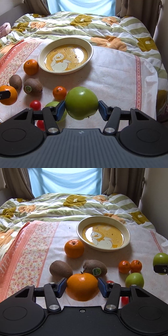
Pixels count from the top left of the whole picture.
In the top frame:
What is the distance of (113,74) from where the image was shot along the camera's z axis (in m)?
0.297

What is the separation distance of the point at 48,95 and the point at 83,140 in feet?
0.796

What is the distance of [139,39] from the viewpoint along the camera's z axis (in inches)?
28.33

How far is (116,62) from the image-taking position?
326 millimetres

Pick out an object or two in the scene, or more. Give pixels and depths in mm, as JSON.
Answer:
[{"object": "green apple", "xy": [81, 104], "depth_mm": 120}]

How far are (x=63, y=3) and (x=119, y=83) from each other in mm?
1670

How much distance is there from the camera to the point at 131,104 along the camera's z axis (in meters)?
0.238

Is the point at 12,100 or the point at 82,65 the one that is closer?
the point at 12,100

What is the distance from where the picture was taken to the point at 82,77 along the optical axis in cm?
29.8

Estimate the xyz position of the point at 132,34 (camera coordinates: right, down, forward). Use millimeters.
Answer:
(498, -493, 788)

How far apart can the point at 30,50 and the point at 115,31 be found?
705 millimetres

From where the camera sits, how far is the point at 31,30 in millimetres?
924

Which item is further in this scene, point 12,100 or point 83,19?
point 83,19

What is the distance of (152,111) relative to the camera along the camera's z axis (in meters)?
0.182

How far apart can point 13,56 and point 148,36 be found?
109.0 cm

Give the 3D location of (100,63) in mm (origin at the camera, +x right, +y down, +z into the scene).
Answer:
(56, -72, 327)

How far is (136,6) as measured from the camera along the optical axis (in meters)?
0.734

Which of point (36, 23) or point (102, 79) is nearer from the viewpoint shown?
point (102, 79)
